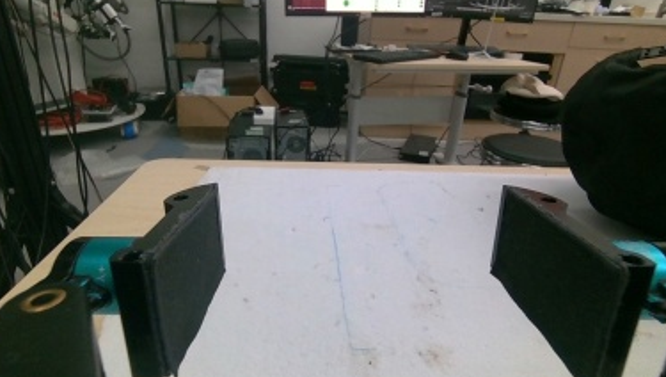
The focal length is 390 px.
What depth would a depth sensor at the camera report for the spot at pixel (153,61)? Answer: 297 cm
the spot at pixel (251,43) vs the spot at pixel (364,278), which is further away Answer: The spot at pixel (251,43)
Which is farther away in this picture, the spot at pixel (286,112) or the spot at pixel (187,57)? Answer: The spot at pixel (187,57)
what depth is the spot at pixel (361,148) at Answer: 260 cm
How far does the camera sit from the spot at pixel (437,2)? Answer: 180 cm
